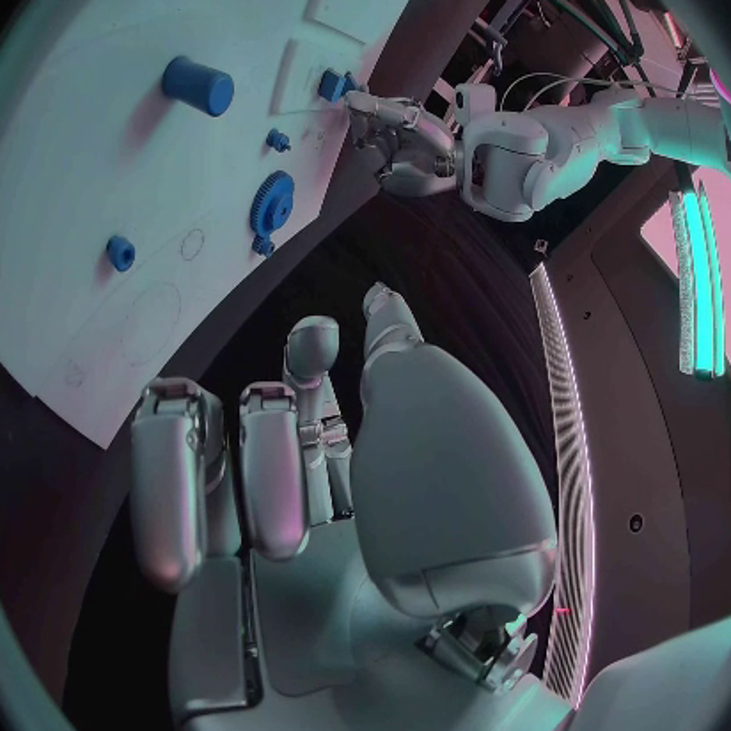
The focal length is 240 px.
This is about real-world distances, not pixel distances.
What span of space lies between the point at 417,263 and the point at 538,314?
2.353 m

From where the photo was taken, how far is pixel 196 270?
0.176 m

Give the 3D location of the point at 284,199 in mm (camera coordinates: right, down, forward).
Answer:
(-86, -141, 224)

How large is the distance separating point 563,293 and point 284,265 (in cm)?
346.8

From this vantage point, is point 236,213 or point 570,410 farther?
point 570,410

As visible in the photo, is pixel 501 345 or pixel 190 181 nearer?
pixel 190 181

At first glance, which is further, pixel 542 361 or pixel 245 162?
pixel 542 361

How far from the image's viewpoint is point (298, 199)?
28.7cm

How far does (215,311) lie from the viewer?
24.5 centimetres

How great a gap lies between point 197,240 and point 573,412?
8.392 ft

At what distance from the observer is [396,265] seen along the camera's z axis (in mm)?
1028

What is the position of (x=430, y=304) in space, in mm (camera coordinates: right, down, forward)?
(300, -230, 1078)

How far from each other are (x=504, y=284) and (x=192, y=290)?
7.878 ft

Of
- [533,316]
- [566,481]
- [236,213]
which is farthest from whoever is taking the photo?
[533,316]

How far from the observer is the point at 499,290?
1.825 meters

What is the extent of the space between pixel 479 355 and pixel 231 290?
122.8 cm

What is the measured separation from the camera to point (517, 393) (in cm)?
134.6

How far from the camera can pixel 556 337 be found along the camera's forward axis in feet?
7.267

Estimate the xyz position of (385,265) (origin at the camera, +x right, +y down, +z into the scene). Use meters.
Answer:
(0.085, -0.341, 0.980)

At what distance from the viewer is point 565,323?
2245 mm

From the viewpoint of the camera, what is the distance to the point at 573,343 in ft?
6.620

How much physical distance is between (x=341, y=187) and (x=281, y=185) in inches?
9.17

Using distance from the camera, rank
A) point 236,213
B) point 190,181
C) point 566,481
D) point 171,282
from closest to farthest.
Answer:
point 190,181 < point 171,282 < point 236,213 < point 566,481
